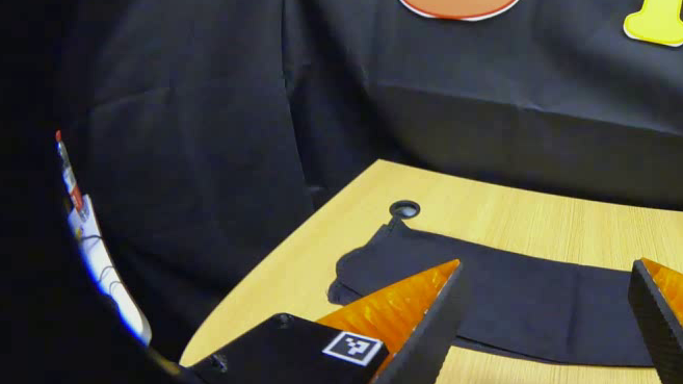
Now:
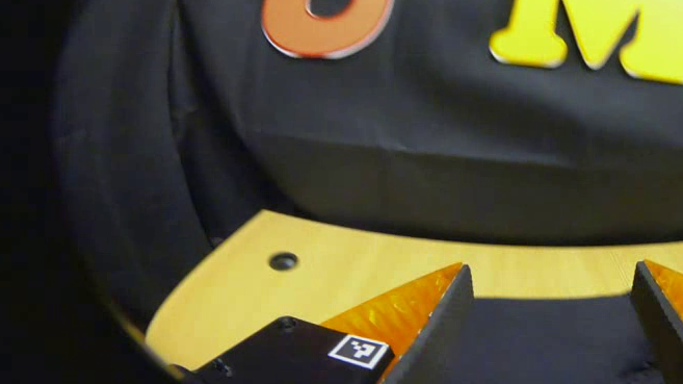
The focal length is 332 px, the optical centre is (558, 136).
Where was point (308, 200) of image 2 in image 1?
[431, 151]
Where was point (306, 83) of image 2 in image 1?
[440, 43]
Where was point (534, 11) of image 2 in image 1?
out of view
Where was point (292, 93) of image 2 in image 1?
[426, 51]
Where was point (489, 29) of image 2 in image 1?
[622, 9]
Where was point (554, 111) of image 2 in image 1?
[674, 87]
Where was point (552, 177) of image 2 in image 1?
[664, 143]
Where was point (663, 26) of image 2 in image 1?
out of view
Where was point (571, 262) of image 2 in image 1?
[665, 221]
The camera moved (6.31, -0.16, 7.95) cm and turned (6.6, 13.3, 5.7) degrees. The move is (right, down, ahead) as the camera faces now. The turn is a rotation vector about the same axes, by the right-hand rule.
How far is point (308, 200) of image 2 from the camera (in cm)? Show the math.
Same point in image 1: (431, 151)
Lens distortion: too large to triangulate
Depth: about 45.9 cm
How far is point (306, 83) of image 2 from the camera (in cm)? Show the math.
Same point in image 1: (440, 43)
Lens distortion: too large to triangulate
Depth: about 41.2 cm
